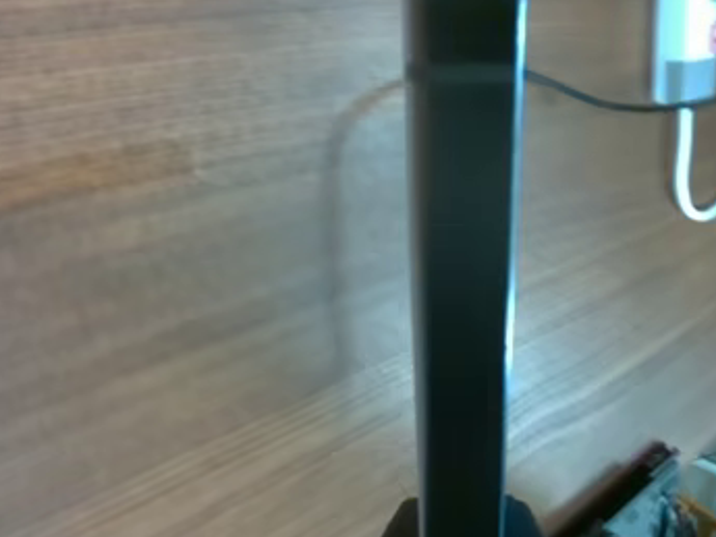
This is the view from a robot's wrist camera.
**Find the distance between pixel x=654, y=3 and the camera.**
The camera is 17.3in from pixel x=654, y=3.

**What's farther from the viewpoint: pixel x=202, y=417 or pixel x=44, y=274?**
Pixel x=202, y=417.

**How much distance separates the camera from pixel x=270, y=376?**
Roughly 13.0in from the viewpoint.

**What's the spatial distance between pixel x=252, y=189 and pixel x=202, y=417?**
Roughly 4.1in.

**Quick check: how far is pixel x=654, y=3 from pixel x=270, y=376?**
It comes to 14.0in.

**depth from camera for pixel x=314, y=349**
The camera is 13.4in from pixel x=314, y=349.

**How far is pixel x=252, y=189 from me, looking through this camera?**
Maybe 12.0in.

